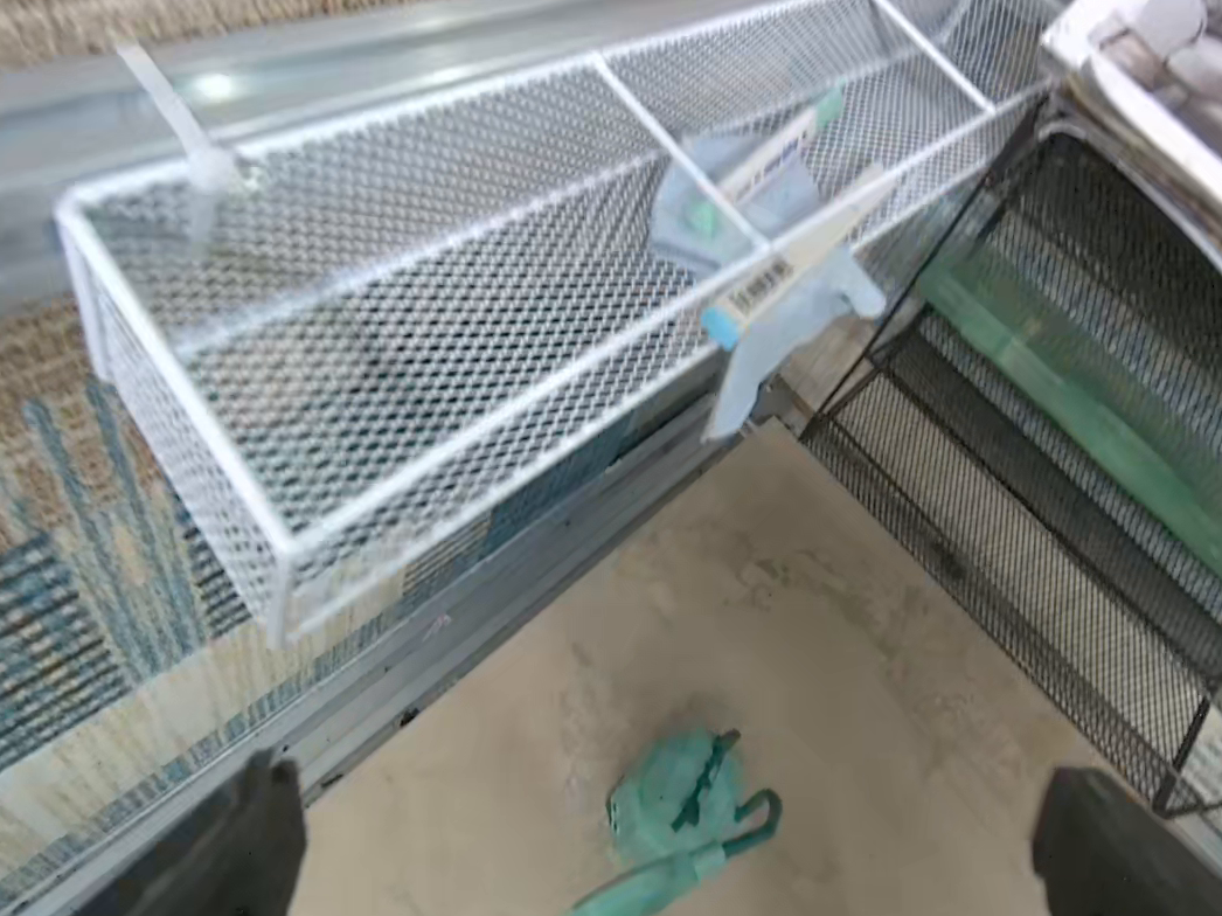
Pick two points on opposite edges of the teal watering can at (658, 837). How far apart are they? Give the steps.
True size ≈ 6.7 cm
Endpoints: (621, 780), (692, 888)
Apparent size = √((692 - 621)² + (888 - 780)²) = 129 px
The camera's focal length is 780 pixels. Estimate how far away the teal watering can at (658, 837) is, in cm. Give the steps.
Depth = focal length · true size / apparent size = 780 · 6.7 / 129 = 40.5 cm
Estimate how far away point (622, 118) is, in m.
0.256
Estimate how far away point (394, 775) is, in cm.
45.3
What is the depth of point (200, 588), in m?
0.350
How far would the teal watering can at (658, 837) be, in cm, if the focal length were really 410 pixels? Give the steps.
Depth = focal length · true size / apparent size = 410 · 6.7 / 129 = 21.3 cm
